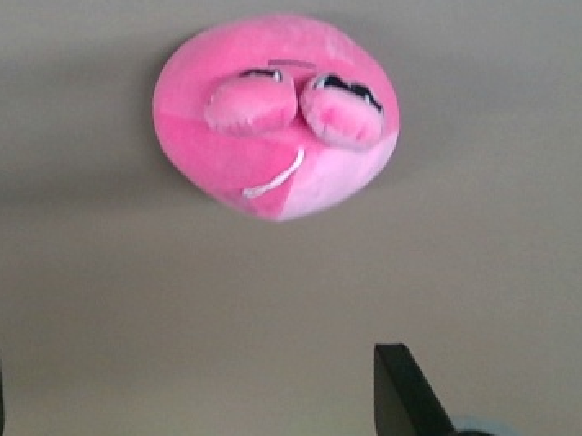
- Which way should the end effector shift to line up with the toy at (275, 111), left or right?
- Right
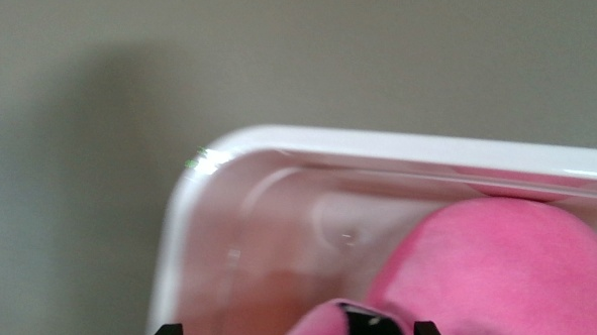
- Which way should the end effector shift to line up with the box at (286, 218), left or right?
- Left
